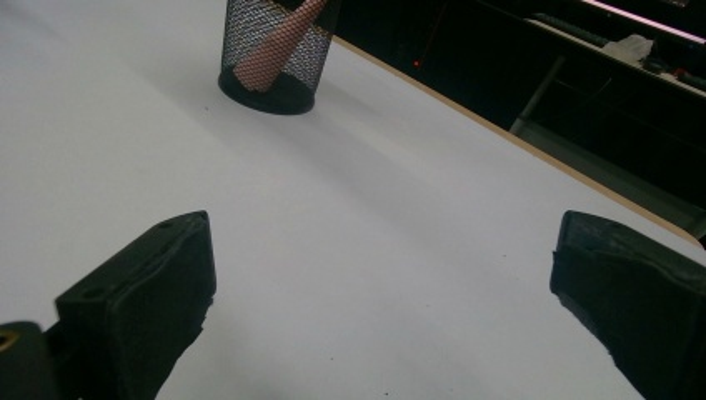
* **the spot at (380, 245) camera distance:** 20.7 cm
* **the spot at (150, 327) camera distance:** 6.4 cm
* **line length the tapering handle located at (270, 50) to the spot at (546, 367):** 26.0 cm
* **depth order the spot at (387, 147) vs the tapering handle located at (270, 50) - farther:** The spot at (387, 147)
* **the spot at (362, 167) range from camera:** 26.8 cm
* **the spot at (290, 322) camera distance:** 15.3 cm
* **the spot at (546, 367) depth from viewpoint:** 17.6 cm
